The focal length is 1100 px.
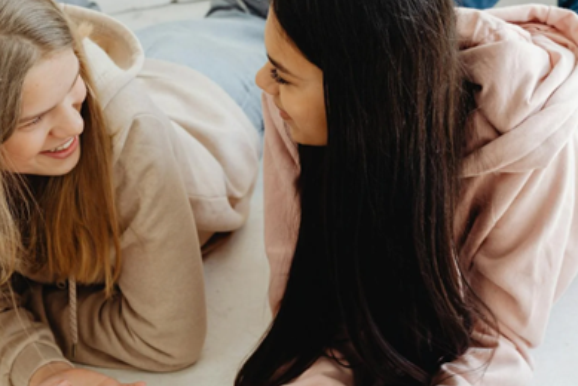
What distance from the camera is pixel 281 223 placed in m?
1.16

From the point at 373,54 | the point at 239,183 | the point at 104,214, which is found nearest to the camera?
the point at 373,54

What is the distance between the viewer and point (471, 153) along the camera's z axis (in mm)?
1029

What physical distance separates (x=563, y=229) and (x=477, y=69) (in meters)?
0.21

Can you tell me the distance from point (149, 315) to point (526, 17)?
52 cm

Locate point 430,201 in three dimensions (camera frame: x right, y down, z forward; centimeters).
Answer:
(13, 1, 101)

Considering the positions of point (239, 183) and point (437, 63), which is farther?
point (239, 183)

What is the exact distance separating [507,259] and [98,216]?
411 mm

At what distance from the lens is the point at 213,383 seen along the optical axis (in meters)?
1.20

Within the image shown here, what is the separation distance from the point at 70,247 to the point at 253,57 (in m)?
0.52

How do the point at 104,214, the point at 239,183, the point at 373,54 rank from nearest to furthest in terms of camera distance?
the point at 373,54
the point at 104,214
the point at 239,183

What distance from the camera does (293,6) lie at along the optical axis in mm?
945

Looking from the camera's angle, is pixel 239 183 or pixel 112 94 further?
pixel 239 183

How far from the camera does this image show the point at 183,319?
118 centimetres

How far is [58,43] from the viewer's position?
39.5 inches

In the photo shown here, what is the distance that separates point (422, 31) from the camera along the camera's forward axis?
0.94m

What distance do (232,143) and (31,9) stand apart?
16.1 inches

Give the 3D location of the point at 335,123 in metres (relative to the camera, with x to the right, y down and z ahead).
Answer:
(0.04, -0.06, 0.97)

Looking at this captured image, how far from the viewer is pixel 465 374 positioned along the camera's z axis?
1085mm

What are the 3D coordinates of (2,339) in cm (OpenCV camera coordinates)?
(-30, 15, 115)

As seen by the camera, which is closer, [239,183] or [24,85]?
[24,85]

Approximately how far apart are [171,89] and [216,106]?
61mm

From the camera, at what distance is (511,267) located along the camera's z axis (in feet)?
3.55
